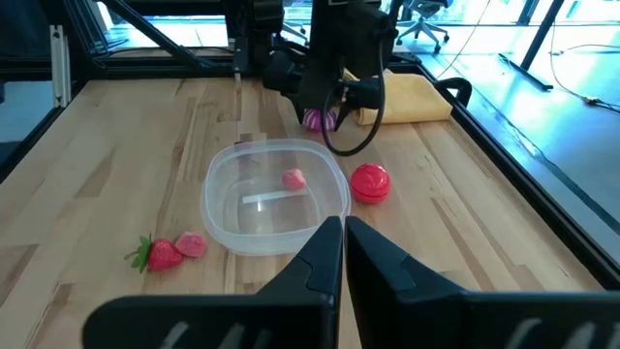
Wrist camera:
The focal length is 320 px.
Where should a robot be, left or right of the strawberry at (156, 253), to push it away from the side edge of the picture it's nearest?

left

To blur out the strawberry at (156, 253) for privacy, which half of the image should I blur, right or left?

left

